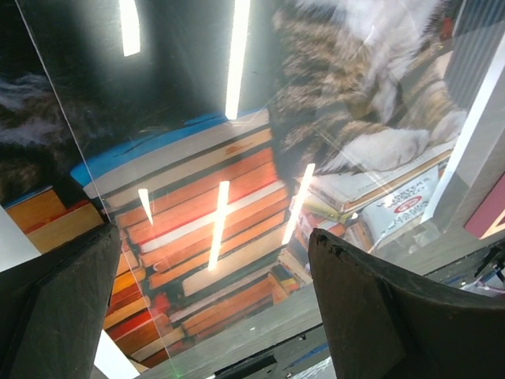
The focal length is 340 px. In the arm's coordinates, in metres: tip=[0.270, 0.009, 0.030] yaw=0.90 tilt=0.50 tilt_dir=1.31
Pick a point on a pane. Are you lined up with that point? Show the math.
Pane: pixel (276, 118)
Spot straight below the gripper: (193, 205)
Error right in the image ≈ 0.041 m
Error up in the image ≈ 0.037 m
Image right, in the arm's axes = (cos(yaw), sin(yaw)) = (cos(0.90), sin(0.90)) = (0.622, 0.783)
Image up, in the arm's axes = (-sin(yaw), cos(yaw)) = (-0.783, 0.622)
Move = error right × image right + error up × image up = 0.041 × (0.622, 0.783) + 0.037 × (-0.783, 0.622) = (-0.003, 0.055) m
New position = tip + move = (0.270, 0.009) + (-0.003, 0.055) = (0.267, 0.064) m
Length of the move = √((-0.003)² + 0.055²) = 0.055 m
Lined up (within 0.02 m)? 0.055 ≥ 0.02, so no
